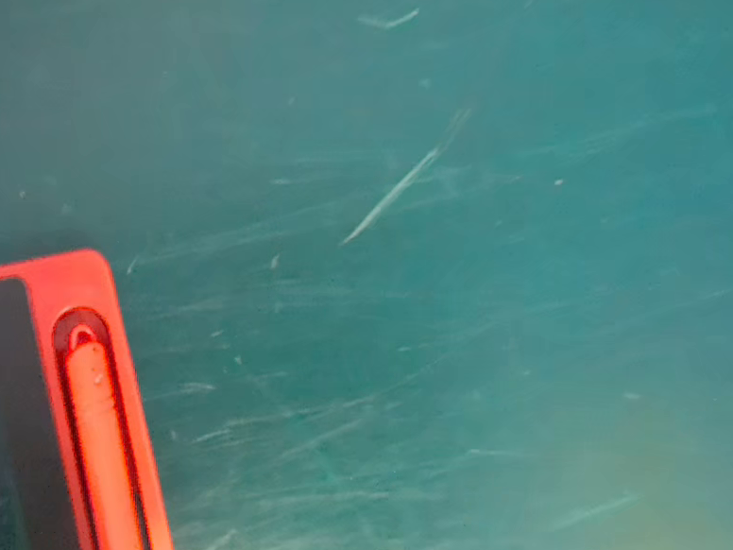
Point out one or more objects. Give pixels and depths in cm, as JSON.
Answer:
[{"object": "writing tablet", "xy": [75, 279], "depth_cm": 10.4}, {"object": "slim red stylus", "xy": [106, 471], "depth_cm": 10.2}]

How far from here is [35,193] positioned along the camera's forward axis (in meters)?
0.103

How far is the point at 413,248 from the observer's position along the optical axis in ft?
0.448

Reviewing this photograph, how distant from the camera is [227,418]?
0.117 metres

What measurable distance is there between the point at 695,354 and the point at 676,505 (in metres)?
0.030

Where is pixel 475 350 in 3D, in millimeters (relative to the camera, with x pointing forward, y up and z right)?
(142, -15, 20)

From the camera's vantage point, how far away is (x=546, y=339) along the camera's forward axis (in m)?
0.149

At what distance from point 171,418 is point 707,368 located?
0.116m

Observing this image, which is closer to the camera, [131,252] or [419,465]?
[131,252]

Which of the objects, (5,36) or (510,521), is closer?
(5,36)

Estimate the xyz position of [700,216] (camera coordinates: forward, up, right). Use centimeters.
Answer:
(16.7, 1.1, 6.6)

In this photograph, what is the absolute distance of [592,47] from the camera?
157 mm

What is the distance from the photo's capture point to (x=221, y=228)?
0.118 meters

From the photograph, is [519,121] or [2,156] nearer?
[2,156]

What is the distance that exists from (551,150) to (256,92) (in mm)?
63

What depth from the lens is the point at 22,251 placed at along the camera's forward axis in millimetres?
101

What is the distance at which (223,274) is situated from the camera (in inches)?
4.65

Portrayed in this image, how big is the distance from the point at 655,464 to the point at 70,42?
5.64 inches
